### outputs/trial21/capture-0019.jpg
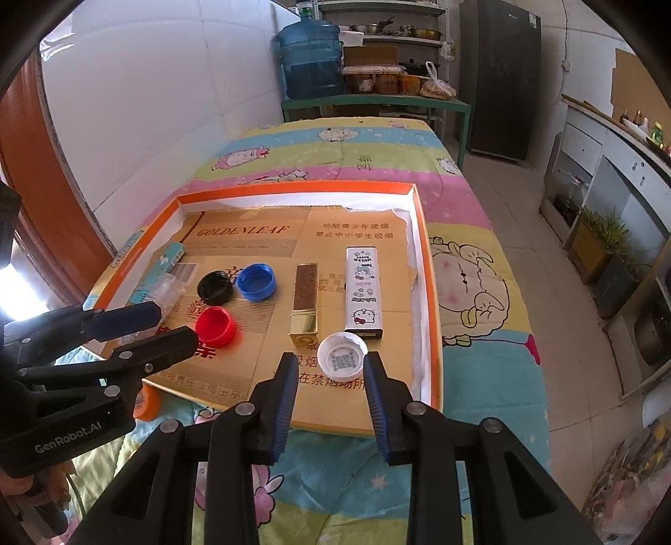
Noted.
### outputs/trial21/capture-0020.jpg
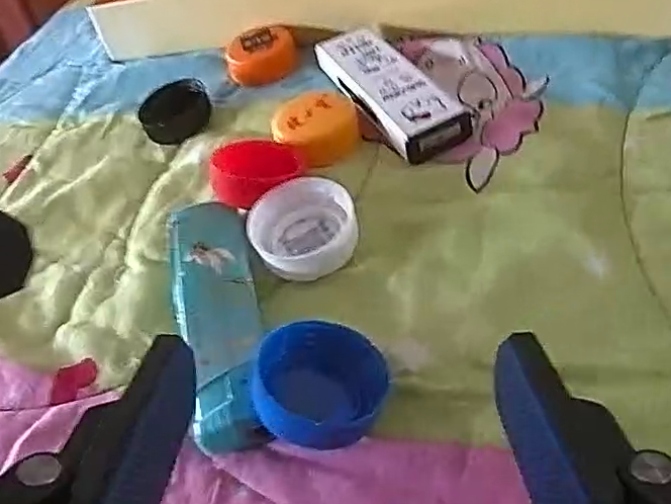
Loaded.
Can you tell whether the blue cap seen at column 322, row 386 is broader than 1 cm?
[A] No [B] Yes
B
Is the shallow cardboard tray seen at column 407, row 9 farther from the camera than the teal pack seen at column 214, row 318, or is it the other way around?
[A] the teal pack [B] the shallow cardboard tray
B
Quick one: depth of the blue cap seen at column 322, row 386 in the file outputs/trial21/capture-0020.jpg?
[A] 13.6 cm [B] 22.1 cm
A
